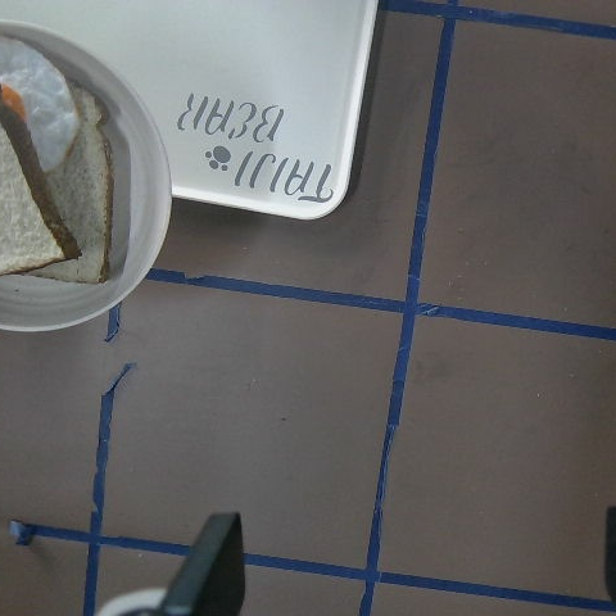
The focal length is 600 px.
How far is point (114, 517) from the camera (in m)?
0.519
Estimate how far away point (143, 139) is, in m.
0.372
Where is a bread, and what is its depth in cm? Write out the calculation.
Location: (81, 185)
Endpoints: (68, 280), (96, 100)
Apparent size = sqrt((96 - 68)**2 + (280 - 100)**2) = 182 px
Real size ~ 11.1 cm
Depth = focal length * real size / apparent size = 600 * 11.1 / 182 = 36.6 cm
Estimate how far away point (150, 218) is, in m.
0.380
